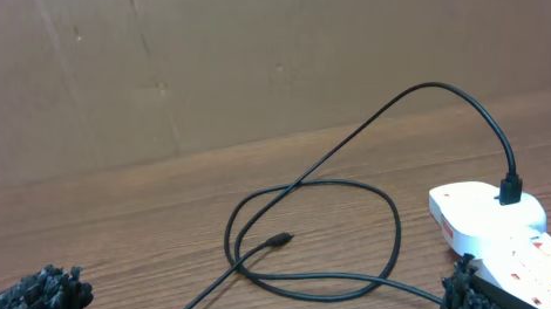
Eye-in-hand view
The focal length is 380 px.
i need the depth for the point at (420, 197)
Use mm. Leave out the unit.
414
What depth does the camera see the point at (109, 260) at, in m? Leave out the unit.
0.419
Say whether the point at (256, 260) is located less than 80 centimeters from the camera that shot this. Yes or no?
Yes
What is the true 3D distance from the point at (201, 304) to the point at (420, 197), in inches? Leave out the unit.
9.9
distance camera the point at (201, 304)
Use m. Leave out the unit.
0.337
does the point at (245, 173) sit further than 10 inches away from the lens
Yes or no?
Yes
